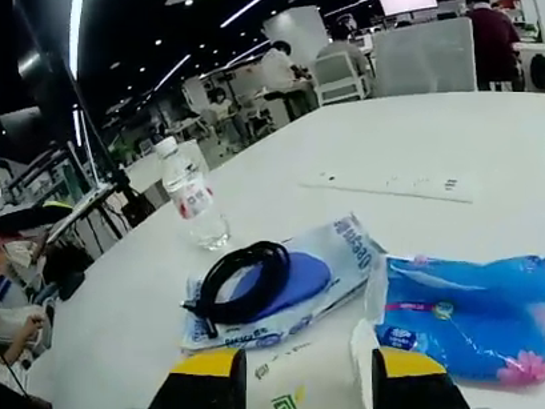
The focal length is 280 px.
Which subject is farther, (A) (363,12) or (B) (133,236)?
(A) (363,12)

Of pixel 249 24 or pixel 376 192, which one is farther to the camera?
pixel 249 24

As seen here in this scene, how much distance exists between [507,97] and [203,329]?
0.92 meters

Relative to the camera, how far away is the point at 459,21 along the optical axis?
0.68 m

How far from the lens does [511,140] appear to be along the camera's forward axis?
36.8 centimetres

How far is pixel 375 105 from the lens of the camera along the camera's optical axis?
89.4 cm

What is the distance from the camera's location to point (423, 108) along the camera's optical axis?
0.69 metres

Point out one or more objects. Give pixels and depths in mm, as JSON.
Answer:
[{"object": "bottle", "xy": [192, 200], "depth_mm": 395}, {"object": "coil pack", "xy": [259, 284], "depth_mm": 284}, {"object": "white packet", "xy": [305, 400], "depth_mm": 120}, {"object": "thin white strip", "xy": [385, 184], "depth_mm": 405}, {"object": "tissue pack", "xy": [479, 313], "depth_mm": 143}]

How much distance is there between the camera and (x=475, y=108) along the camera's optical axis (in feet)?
1.85

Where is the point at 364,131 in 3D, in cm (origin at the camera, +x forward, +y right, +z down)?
(67.6, 23.1, -19.0)

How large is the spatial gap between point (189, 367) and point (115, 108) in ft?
22.77

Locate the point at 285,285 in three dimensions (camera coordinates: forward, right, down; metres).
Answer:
(0.280, 0.013, 0.083)

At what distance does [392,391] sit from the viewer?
0.218 feet

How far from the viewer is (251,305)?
0.27m

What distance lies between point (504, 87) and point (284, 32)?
15.746ft

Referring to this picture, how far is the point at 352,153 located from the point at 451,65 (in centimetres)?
63.4

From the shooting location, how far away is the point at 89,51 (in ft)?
12.27

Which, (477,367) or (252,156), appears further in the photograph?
(252,156)
